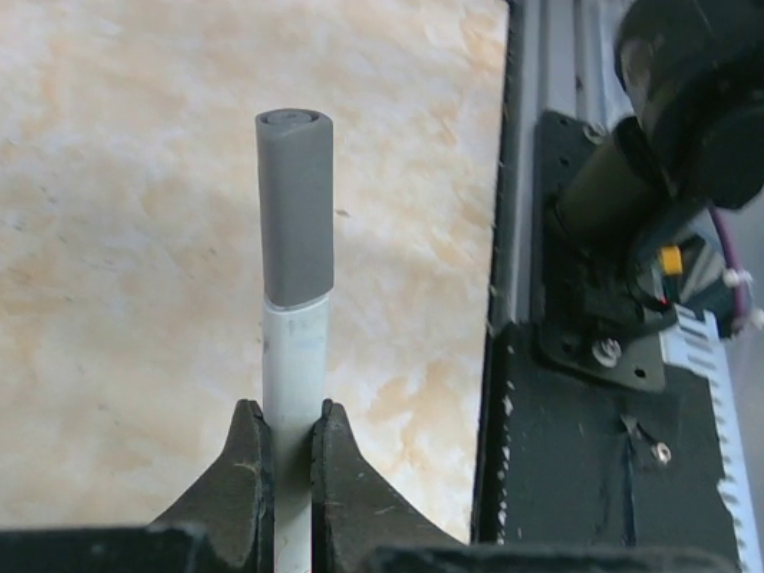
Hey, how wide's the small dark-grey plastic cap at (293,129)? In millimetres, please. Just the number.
11
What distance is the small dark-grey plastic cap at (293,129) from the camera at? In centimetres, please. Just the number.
9.0
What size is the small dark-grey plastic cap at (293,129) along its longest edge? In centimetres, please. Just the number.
3.2
